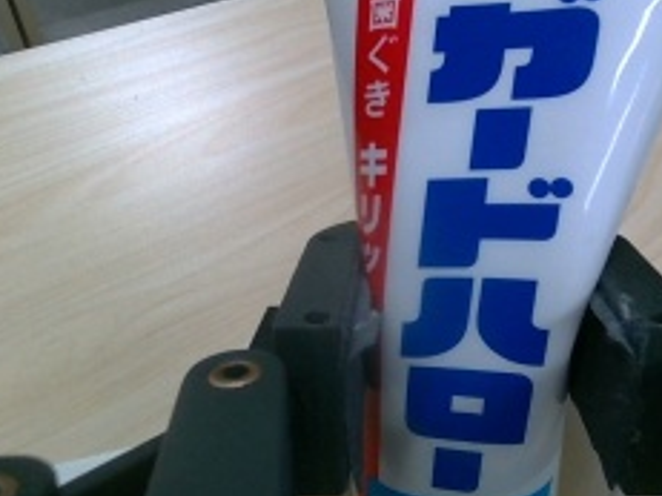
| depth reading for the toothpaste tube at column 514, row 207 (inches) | 3.0 |
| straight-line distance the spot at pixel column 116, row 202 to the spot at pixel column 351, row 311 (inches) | 8.1 |
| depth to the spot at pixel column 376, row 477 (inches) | 3.6 |
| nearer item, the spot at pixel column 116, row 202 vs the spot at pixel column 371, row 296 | spot at pixel column 371, row 296 |
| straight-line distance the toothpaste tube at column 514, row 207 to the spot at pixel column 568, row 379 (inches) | 1.1 |
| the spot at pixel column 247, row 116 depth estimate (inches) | 11.8 |
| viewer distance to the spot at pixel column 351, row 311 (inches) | 3.1 |
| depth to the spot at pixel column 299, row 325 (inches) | 2.9 |
